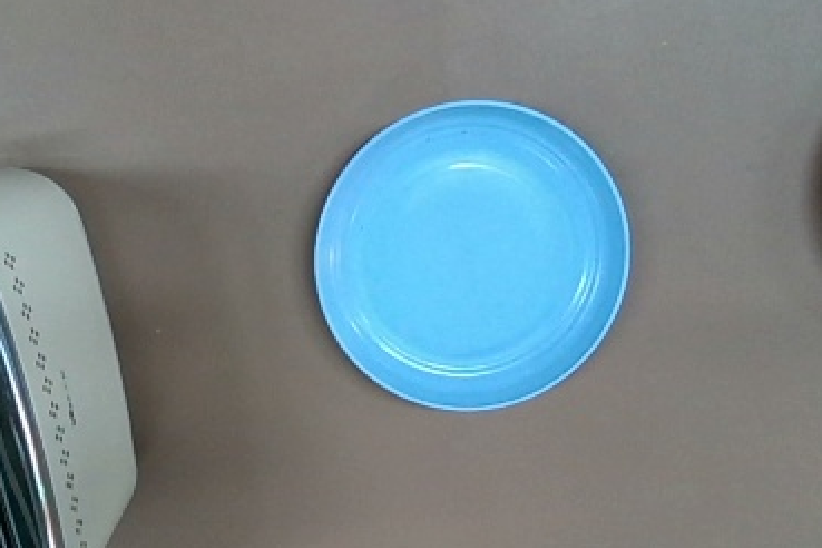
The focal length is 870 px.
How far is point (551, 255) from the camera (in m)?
0.557
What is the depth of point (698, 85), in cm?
54.1
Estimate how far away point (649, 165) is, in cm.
55.3
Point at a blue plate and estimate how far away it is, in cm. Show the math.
Position in the image: (471, 243)
Opposite edges: (315, 255), (629, 255)
Apparent size = 629 - 315 = 314 px
Physical size ≈ 19.9 cm
Distance from the camera = focal length × physical size / apparent size = 870 × 19.9 / 314 = 55.1 cm
